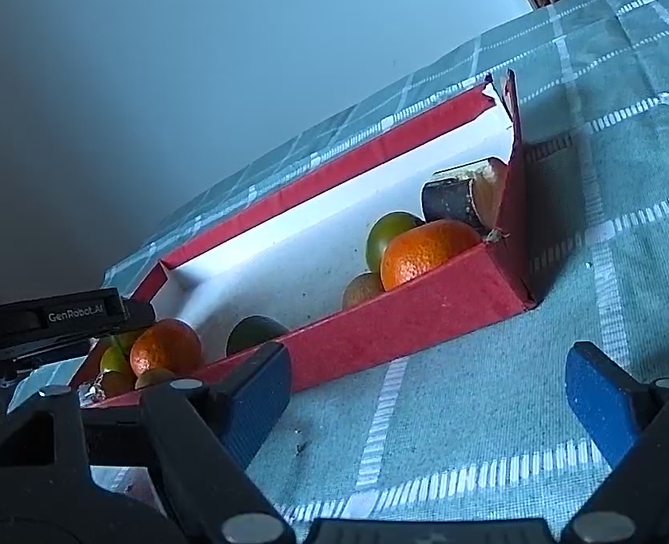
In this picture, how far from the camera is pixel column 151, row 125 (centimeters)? About 100.1 centimeters.
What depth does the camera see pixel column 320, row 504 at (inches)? About 8.0 inches.
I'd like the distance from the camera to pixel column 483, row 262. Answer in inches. About 8.1 inches.
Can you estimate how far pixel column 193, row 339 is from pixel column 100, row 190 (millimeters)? About 814 millimeters.
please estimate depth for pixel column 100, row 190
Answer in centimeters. About 106.3 centimeters.
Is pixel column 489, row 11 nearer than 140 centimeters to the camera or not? Yes.
